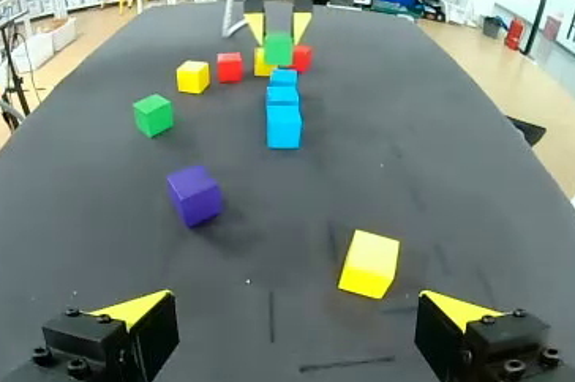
The yellow cube @ (370, 262) and the green cube @ (152, 112) sit about 245 millimetres from each other.
To fit around the yellow cube @ (370, 262), the fingers should spread 32 millimetres.
The estimated depth of the blue cube @ (283, 116) from the camera is 306 millimetres.
From where the picture was taken, the yellow cube @ (370, 262) is about 194 millimetres away.
